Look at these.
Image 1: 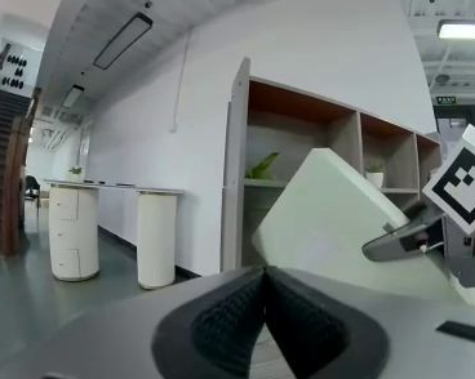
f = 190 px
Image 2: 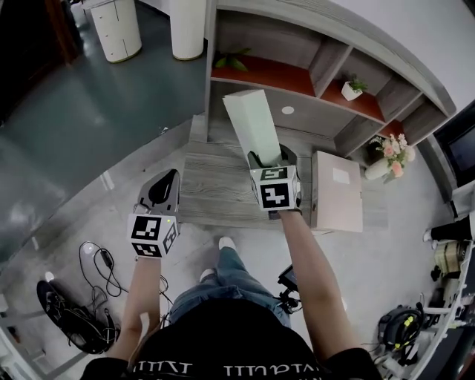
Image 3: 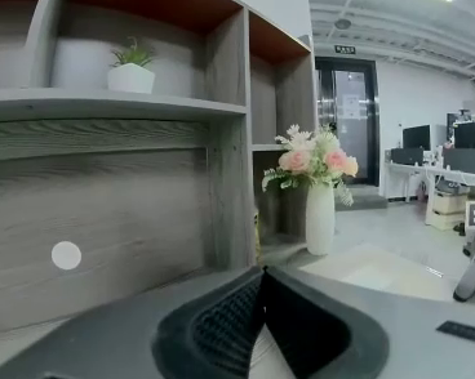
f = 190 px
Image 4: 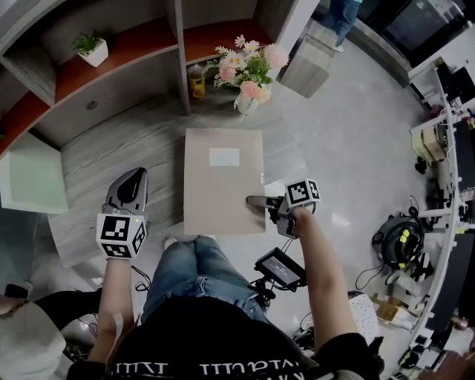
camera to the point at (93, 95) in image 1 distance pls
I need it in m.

The point at (93, 95) in image 1 sits about 3.28 metres away.

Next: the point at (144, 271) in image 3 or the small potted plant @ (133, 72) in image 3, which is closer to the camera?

I'd say the small potted plant @ (133, 72) in image 3.

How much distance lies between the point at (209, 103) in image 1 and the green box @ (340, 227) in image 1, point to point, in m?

Around 1.54 metres.

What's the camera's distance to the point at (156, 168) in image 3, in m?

Depth: 0.36 metres.

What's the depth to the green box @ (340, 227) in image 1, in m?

About 0.25 metres from the camera.

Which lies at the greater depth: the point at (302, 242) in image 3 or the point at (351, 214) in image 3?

Probably the point at (351, 214) in image 3.

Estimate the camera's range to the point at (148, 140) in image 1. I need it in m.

I'd estimate 2.03 metres.

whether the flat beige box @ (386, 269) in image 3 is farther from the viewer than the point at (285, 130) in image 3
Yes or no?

no

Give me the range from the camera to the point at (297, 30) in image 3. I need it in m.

Estimated at 0.53 metres.

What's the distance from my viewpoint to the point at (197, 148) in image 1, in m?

Somewhere near 1.56 metres.

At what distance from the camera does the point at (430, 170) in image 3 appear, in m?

Estimated at 1.69 metres.

